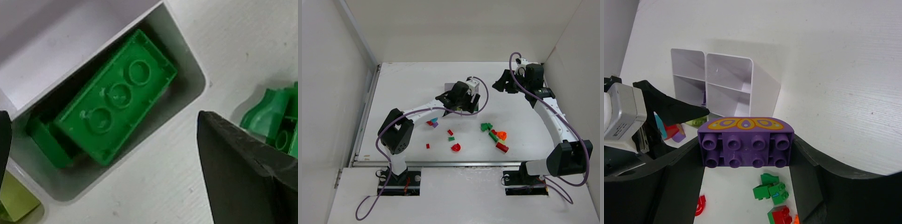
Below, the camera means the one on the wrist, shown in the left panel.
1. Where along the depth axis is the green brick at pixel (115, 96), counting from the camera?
About 18.3 centimetres
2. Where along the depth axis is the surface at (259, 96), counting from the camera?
About 27.1 centimetres
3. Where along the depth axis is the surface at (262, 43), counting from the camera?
About 26.9 centimetres
